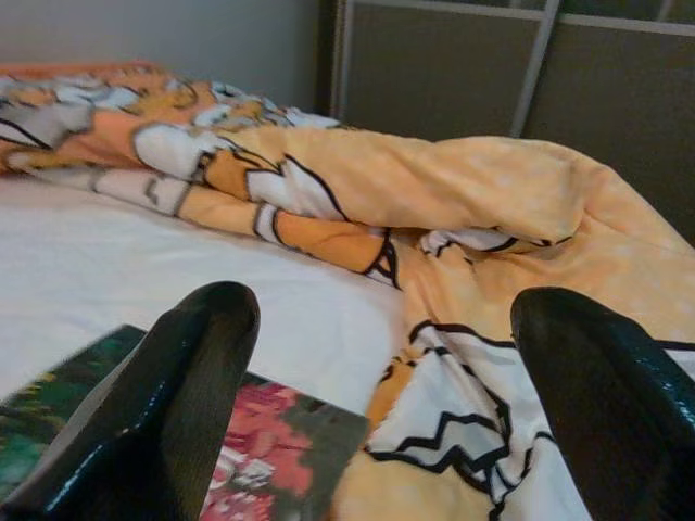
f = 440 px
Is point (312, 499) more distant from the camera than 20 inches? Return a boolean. False
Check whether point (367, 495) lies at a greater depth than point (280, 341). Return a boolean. False
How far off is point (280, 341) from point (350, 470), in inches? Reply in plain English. The distance is about 5.1 inches.
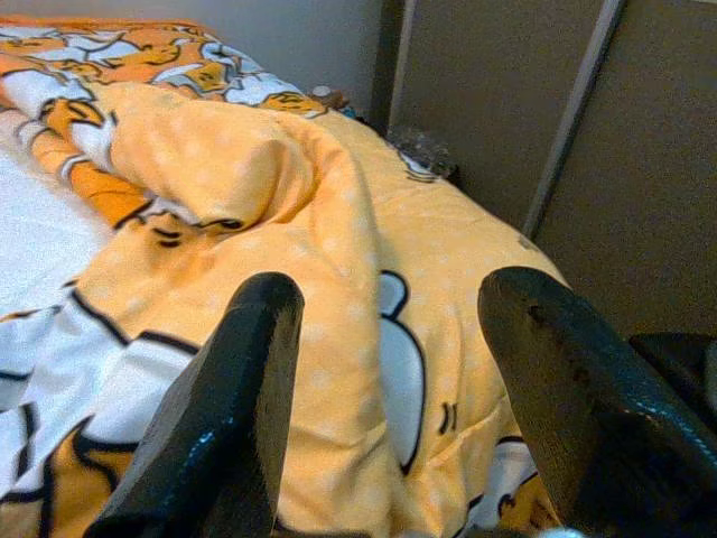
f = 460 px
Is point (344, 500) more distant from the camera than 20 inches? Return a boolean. False
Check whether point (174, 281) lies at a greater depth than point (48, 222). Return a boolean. False
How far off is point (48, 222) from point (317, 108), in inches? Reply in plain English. The distance is about 16.5 inches.
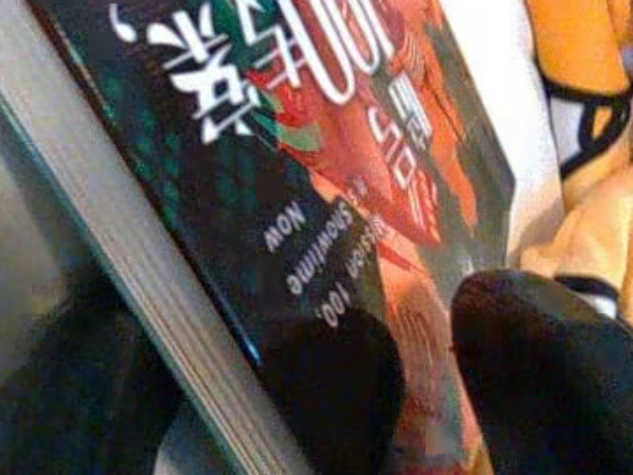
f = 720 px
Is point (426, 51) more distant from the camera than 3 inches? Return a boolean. True
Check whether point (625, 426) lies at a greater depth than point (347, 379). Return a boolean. False
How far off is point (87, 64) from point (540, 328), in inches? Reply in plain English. The distance is about 2.2 inches.
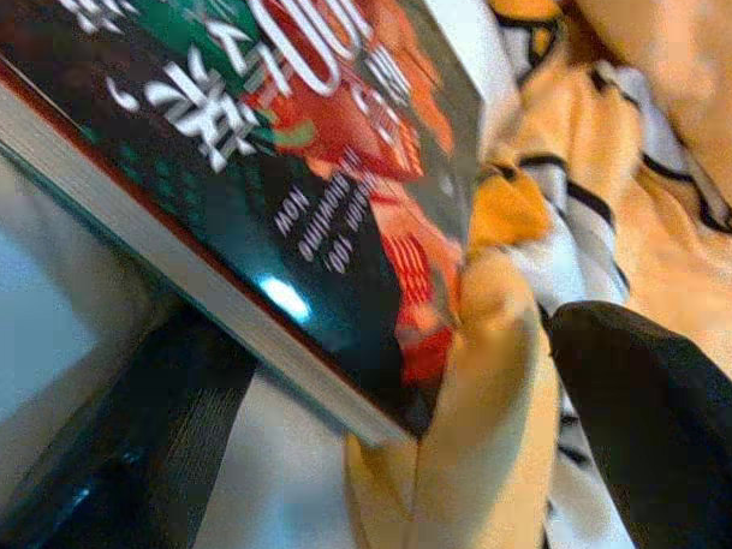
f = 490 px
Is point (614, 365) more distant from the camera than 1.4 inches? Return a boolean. True
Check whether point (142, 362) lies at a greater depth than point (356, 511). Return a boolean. False
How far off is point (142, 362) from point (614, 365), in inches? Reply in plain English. The distance is about 2.9 inches.
